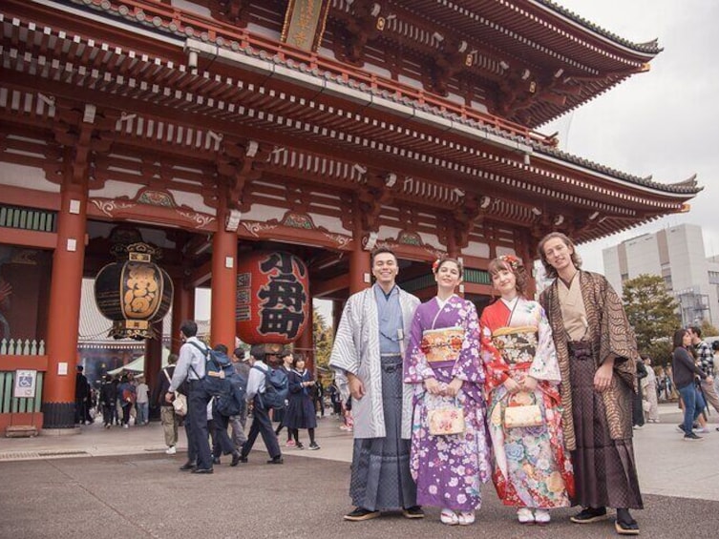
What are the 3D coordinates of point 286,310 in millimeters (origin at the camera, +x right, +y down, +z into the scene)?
(-1516, 859, 11671)

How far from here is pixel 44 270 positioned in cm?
1193

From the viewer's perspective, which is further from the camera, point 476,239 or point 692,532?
point 476,239

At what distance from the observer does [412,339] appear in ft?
13.2

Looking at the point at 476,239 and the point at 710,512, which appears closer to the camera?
the point at 710,512

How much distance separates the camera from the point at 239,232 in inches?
447

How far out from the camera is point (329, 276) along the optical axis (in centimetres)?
1681

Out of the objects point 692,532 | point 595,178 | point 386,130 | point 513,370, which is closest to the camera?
point 692,532

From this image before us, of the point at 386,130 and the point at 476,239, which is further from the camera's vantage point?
the point at 476,239

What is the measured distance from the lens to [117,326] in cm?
1063

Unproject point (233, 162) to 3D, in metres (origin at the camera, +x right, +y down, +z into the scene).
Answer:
(-2.47, -2.09, 10.93)

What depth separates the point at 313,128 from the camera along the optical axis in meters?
10.3

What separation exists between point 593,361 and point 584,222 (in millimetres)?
13043

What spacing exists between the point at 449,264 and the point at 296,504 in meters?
2.17

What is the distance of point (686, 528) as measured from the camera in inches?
126

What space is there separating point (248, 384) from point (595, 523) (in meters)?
5.39

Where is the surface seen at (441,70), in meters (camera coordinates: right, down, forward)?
(2.18, -5.28, 14.78)

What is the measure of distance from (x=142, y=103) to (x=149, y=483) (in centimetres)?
649

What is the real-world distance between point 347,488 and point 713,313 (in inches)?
2866

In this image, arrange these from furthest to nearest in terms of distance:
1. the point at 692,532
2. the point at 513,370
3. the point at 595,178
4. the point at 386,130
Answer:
the point at 595,178 > the point at 386,130 > the point at 513,370 > the point at 692,532

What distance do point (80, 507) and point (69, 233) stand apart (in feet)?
21.3

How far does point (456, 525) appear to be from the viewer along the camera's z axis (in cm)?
356

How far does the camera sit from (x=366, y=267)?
42.4ft
